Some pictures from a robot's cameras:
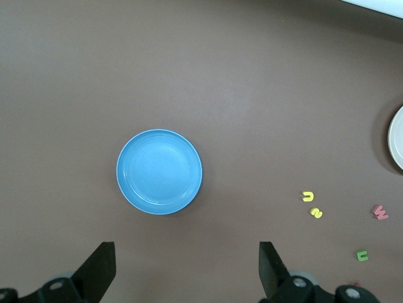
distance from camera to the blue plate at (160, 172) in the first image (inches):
22.8
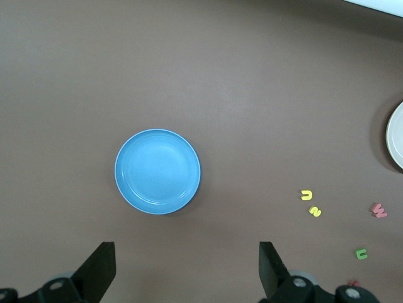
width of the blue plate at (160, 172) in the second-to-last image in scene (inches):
7.9
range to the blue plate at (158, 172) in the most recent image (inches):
22.8
